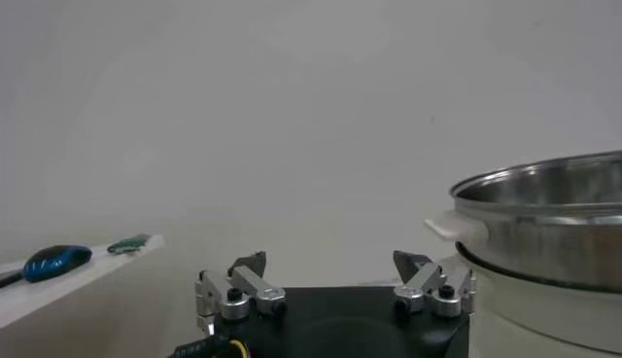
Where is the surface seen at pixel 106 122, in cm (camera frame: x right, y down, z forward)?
(-41.8, -12.0, 63.7)

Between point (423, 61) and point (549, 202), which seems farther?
point (423, 61)

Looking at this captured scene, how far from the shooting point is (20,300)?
355 millimetres

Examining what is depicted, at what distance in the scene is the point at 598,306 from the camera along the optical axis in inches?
10.15

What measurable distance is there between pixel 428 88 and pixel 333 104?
0.628ft

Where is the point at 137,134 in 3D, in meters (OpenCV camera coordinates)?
(-0.357, -0.095, 0.641)

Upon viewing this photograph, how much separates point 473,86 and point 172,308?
0.79 meters

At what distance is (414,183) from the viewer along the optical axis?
662 millimetres

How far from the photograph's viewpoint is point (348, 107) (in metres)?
0.64

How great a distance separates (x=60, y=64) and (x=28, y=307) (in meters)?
0.49

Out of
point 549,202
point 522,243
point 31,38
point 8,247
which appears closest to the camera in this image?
point 522,243

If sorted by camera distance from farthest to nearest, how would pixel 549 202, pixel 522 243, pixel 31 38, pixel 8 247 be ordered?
pixel 8 247 → pixel 31 38 → pixel 549 202 → pixel 522 243

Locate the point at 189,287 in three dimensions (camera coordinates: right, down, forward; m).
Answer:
(-0.272, 0.228, 0.691)

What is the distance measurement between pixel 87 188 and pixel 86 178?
0.02 m

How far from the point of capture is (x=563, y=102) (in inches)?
24.79

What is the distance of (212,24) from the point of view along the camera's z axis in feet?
2.02

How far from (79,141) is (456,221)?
27.87 inches

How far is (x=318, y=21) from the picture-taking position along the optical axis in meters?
0.62

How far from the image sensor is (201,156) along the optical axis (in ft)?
2.13

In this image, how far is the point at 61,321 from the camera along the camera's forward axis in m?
0.70

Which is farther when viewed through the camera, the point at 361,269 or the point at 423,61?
the point at 361,269

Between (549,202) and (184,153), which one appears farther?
(184,153)

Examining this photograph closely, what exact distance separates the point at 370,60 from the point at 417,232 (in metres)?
0.36
